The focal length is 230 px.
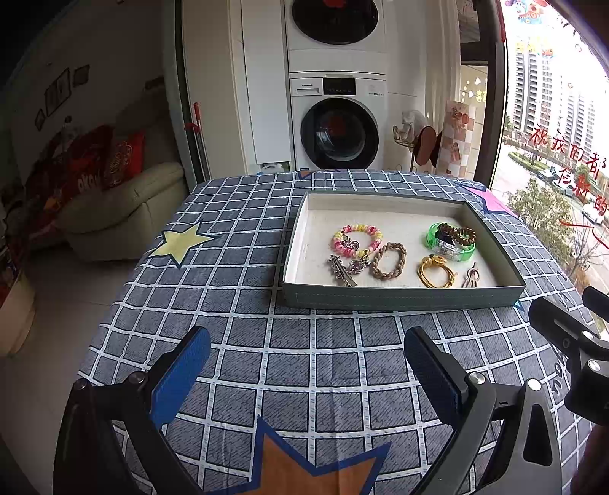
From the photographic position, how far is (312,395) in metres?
0.166

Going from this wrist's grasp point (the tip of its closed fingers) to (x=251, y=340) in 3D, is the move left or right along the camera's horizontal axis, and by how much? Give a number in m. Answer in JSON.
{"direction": "left", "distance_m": 0.053}

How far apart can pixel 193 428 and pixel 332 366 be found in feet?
0.439

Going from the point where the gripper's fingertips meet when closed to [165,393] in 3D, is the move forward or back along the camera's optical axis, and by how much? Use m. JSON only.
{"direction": "back", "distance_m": 0.073}

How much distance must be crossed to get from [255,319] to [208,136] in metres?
1.129

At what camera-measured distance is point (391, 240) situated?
30.9 centimetres

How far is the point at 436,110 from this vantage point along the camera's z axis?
1078mm

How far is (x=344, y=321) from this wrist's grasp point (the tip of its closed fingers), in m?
0.102

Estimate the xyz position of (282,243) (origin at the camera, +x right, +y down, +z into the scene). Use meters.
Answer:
(-0.033, -0.023, 0.323)

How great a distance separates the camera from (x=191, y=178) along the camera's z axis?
47.16 inches

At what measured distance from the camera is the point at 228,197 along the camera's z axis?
459 millimetres

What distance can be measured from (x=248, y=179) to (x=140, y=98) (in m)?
1.696

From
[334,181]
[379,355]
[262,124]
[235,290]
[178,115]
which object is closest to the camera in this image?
[379,355]

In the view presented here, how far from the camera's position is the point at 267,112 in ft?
4.045

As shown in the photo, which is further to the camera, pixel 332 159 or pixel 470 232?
pixel 332 159

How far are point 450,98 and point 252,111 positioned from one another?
1200 millimetres

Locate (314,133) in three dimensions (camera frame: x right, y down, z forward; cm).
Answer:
(4.3, -76.2, 126.7)

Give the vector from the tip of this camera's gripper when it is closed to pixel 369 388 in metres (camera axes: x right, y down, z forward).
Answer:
(0.051, 0.070, 0.038)

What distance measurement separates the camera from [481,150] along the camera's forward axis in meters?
0.922

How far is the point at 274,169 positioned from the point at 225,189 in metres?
1.101

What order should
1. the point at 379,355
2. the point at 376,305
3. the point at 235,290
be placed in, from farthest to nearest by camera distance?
the point at 235,290 > the point at 376,305 > the point at 379,355

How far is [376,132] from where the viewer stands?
1093 mm

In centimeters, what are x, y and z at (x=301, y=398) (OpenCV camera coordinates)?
(-0.5, 11.0, 16.5)

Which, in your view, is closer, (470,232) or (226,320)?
(226,320)

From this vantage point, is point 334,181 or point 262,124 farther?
point 262,124

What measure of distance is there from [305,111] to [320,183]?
103.7cm

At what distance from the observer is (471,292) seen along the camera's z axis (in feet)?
0.646
